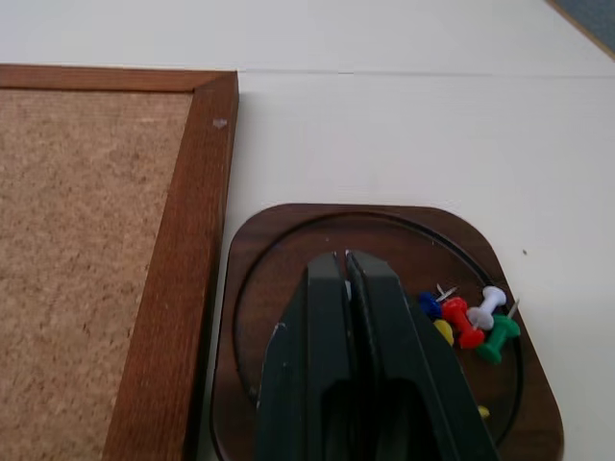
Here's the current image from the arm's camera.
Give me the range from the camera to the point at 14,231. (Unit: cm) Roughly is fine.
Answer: 12 cm
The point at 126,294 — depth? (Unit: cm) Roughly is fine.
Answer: 11 cm
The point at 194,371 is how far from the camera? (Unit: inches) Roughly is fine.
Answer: 4 in
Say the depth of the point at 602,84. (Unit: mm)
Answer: 236 mm
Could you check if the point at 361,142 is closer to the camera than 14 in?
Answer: yes
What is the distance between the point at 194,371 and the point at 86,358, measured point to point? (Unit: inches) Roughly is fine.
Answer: 1 in
